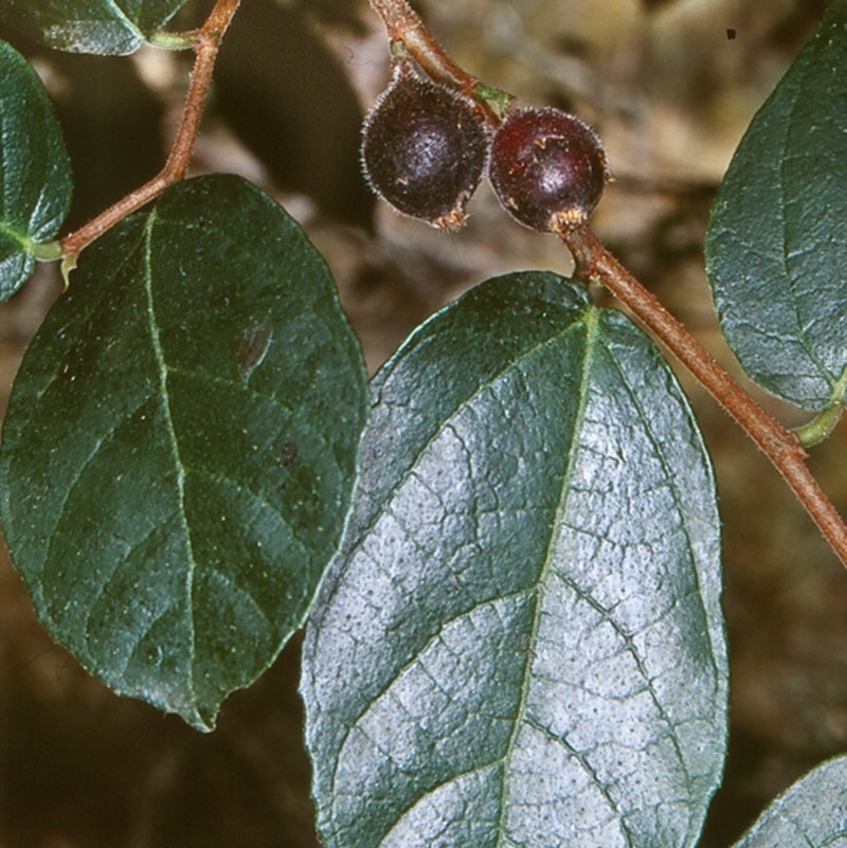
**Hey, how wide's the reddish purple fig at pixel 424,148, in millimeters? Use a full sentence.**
For the reddish purple fig at pixel 424,148, the width is 12 millimeters.

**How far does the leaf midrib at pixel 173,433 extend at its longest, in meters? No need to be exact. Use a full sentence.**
The longest measurement of the leaf midrib at pixel 173,433 is around 0.04 meters.

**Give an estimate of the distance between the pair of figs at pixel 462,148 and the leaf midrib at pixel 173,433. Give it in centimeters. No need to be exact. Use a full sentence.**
The pair of figs at pixel 462,148 and the leaf midrib at pixel 173,433 sit about 4 centimeters from each other.

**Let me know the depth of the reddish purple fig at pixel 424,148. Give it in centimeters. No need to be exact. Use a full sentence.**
The reddish purple fig at pixel 424,148 sits 20 centimeters from the camera.

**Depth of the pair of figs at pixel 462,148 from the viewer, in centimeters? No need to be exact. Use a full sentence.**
The camera is separated from the pair of figs at pixel 462,148 by 20 centimeters.

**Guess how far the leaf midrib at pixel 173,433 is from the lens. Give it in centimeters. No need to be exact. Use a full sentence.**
From the viewpoint of this photo, the leaf midrib at pixel 173,433 is 18 centimeters away.

